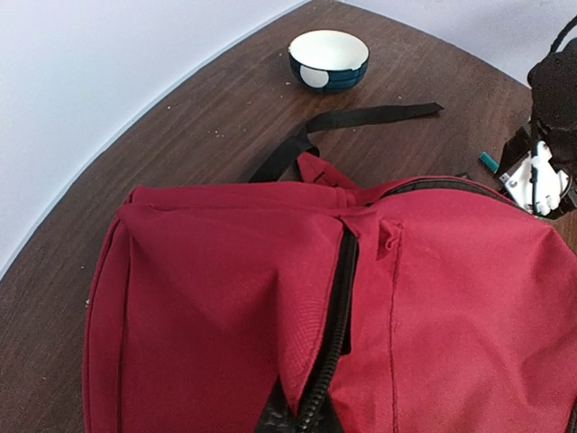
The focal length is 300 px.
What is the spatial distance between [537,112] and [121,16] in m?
0.50

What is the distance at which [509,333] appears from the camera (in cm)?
17.6

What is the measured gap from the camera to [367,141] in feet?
1.24

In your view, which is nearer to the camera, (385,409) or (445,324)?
(385,409)

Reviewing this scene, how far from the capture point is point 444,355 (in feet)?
0.57

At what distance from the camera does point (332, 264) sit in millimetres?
127

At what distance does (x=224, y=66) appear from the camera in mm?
462

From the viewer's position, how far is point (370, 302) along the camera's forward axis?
0.586ft

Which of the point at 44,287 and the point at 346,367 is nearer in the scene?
the point at 346,367

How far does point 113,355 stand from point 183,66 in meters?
0.46

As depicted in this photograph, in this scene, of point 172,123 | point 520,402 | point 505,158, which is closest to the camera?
point 520,402

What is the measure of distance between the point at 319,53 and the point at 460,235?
343 mm

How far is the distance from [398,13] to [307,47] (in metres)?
0.31

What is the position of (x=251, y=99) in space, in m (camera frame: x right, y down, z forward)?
(-0.066, -0.185, 0.419)

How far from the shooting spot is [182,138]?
39.3 centimetres

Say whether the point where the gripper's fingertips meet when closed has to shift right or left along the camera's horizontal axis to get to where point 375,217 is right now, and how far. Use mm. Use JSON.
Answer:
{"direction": "right", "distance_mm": 40}

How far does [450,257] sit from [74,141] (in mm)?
489

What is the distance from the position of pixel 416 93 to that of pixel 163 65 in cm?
40.9

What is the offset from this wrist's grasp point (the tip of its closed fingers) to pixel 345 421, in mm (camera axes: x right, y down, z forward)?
(28, 63, 59)

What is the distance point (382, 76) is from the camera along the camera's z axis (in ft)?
1.43

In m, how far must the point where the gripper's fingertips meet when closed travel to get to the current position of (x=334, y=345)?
0.02

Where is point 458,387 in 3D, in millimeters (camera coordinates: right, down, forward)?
(108, 108, 162)

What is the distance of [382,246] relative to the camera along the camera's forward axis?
17.3 cm

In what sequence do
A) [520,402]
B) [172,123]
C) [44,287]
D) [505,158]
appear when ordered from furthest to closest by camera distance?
[172,123], [44,287], [505,158], [520,402]

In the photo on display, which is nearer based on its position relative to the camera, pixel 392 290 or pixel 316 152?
pixel 392 290

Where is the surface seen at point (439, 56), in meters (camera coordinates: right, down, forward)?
(0.270, -0.317, 0.467)

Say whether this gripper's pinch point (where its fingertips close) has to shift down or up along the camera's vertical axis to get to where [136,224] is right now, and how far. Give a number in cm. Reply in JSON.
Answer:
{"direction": "up", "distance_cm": 5.4}
